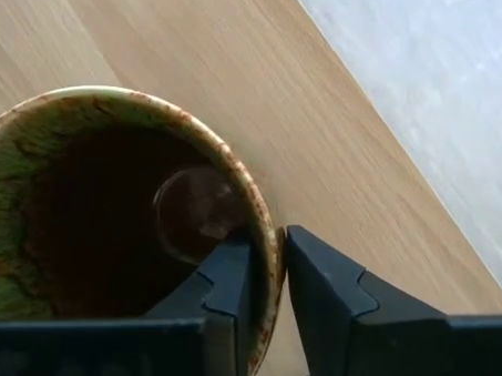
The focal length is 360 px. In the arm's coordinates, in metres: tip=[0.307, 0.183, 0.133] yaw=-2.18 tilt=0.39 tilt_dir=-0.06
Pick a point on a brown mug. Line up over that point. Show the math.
Brown mug: at (47, 236)
Going straight down, the gripper lands at: (277, 241)
Error right in the image ≈ -0.075 m
Error up in the image ≈ -0.001 m
Image right, in the arm's axes = (cos(yaw), sin(yaw)) = (cos(-2.18), sin(-2.18)) = (-0.572, -0.820)
Image up, in the arm's axes = (-sin(yaw), cos(yaw)) = (0.820, -0.572)
Move = error right × image right + error up × image up = -0.075 × (-0.572, -0.820) + (-0.001) × (0.820, -0.572) = (0.042, 0.062) m
Target = tip + move = (0.307, 0.183) + (0.042, 0.062) = (0.349, 0.245) m
Distance to move = √(0.042² + 0.062²) = 0.075 m
Lined up already (within 0.02 m)? 0.075 ≥ 0.02, so no
